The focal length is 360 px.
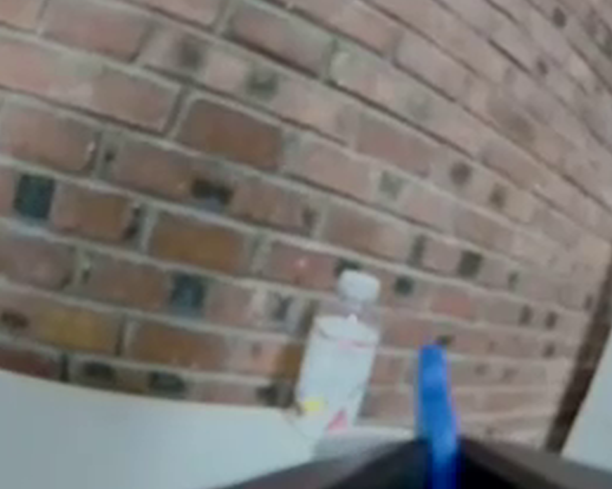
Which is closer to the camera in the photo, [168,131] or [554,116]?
[168,131]

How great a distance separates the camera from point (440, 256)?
0.462 metres

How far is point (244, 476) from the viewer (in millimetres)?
288

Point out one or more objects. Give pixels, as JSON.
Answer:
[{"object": "blue handle", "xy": [438, 442]}]

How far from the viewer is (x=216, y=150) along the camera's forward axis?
376mm

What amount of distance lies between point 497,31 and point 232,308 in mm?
513

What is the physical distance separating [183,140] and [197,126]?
2.0cm

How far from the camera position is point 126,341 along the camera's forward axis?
0.382 metres

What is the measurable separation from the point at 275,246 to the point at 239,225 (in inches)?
1.75

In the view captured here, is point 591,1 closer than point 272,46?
No

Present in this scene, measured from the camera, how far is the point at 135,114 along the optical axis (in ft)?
1.154

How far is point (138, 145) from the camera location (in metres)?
0.357

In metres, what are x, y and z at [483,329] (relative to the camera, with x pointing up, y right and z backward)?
(-0.138, 0.275, -0.505)

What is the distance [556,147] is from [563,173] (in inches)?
1.99

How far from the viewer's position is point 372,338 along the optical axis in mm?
349

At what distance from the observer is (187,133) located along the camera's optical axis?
14.45 inches

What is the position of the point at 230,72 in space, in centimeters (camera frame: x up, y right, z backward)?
(17.4, -8.4, -36.5)

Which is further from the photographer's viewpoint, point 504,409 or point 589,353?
point 589,353
